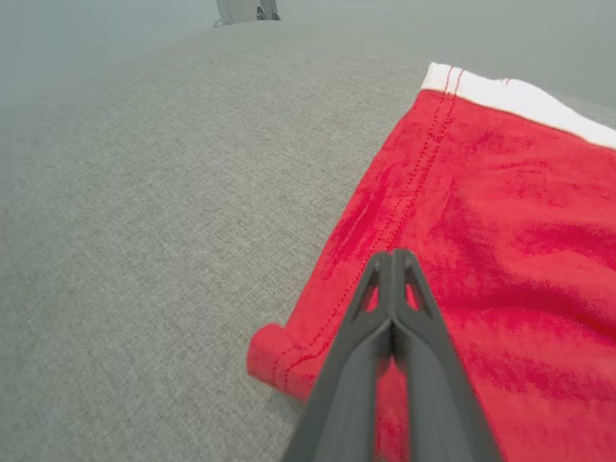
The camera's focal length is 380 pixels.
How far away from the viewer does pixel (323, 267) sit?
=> approximately 15.3 cm
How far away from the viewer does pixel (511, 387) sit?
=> approximately 10.1 cm
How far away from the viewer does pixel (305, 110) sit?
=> approximately 29.9 cm
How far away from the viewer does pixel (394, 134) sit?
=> approximately 17.0 cm
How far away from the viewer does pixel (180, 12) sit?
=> approximately 88.8 cm
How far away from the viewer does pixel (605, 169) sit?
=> approximately 12.7 cm
